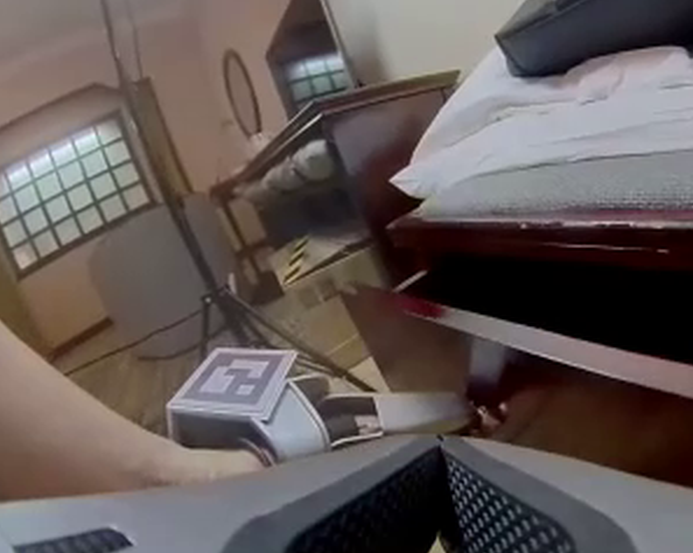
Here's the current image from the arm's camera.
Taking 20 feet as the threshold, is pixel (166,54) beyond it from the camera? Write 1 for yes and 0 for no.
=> 0
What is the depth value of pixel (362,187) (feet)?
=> 2.9
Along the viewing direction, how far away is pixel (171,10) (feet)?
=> 9.3
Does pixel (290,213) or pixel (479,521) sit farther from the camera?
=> pixel (290,213)
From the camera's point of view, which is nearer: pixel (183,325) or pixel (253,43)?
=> pixel (183,325)
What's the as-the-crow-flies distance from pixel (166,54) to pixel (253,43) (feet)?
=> 4.7
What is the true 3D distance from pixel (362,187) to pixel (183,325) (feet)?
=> 4.6
